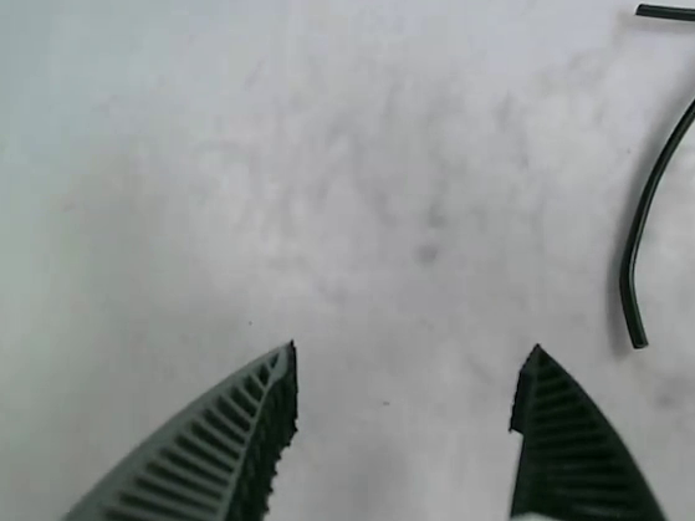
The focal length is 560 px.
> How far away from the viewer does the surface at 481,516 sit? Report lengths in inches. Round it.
I'd estimate 6 in.
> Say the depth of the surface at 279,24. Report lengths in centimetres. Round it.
I'd say 18 cm.
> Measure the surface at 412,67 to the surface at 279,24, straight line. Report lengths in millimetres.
Best guess: 46 mm.
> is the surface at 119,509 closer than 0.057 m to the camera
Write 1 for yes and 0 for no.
0
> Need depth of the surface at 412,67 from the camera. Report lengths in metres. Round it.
I'd estimate 0.17 m.
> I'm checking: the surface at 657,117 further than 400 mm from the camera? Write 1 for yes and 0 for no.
0
